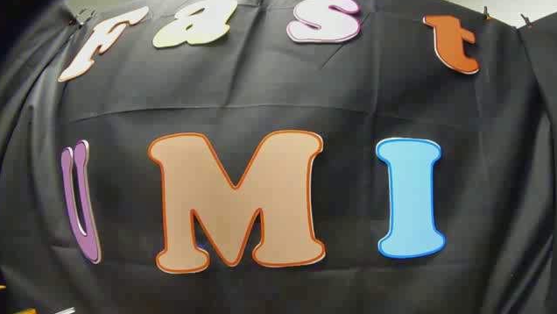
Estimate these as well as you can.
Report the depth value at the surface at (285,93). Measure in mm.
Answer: I'd say 610 mm.
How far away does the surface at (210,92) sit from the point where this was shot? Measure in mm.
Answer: I'd estimate 598 mm.
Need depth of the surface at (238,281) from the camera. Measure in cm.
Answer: Approximately 51.1 cm.
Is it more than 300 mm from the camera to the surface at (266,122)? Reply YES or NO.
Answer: YES.
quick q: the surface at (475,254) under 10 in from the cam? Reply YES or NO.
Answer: NO.
